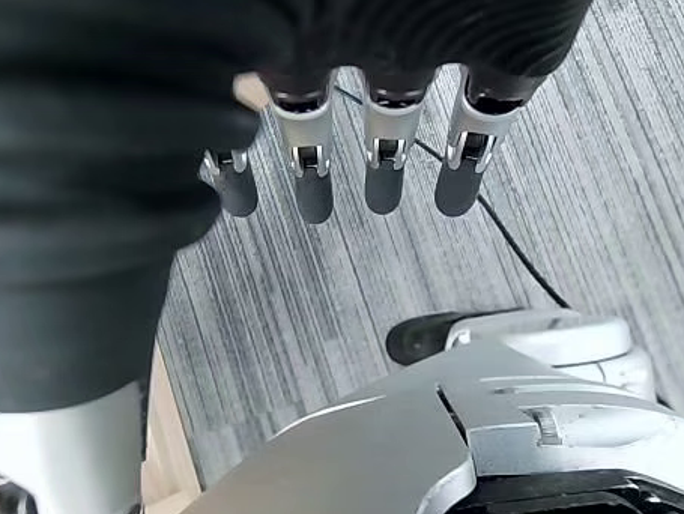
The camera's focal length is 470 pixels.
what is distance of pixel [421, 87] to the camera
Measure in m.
approx. 0.124 meters

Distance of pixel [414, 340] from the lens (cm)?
approx. 60.5 centimeters

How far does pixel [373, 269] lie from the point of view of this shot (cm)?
approx. 65.6 centimeters

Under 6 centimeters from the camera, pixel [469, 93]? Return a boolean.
false

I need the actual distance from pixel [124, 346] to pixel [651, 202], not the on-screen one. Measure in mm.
approx. 673 millimeters

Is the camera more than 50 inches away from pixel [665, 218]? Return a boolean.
false

